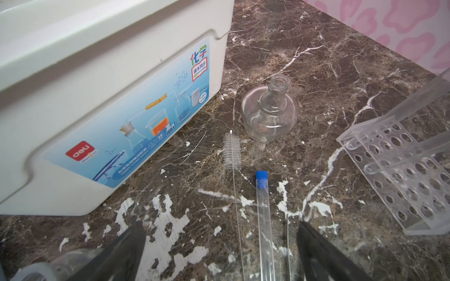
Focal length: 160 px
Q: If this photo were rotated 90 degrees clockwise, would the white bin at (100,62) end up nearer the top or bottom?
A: top
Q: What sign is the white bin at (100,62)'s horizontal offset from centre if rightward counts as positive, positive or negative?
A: negative
